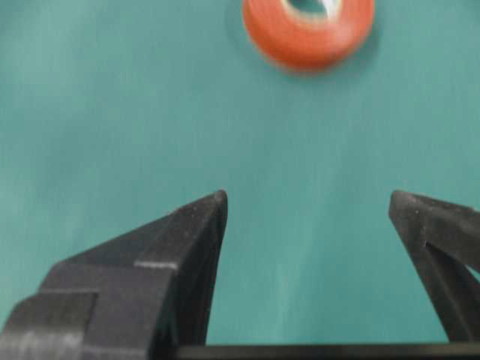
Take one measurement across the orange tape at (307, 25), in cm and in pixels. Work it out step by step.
True size ≈ 6.6 cm
Edge pixels: (250, 36), (367, 36)
Size in the image = 367 − 250 = 117 px
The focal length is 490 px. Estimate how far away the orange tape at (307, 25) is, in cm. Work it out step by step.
Distance = focal length × true size / size in the image = 490 × 6.6 / 117 = 27.6 cm
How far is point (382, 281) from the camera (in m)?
0.254
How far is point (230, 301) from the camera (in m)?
0.240
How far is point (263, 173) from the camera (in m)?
0.263
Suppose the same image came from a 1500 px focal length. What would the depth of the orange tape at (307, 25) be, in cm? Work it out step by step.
Distance = focal length × true size / size in the image = 1500 × 6.6 / 117 = 84.6 cm
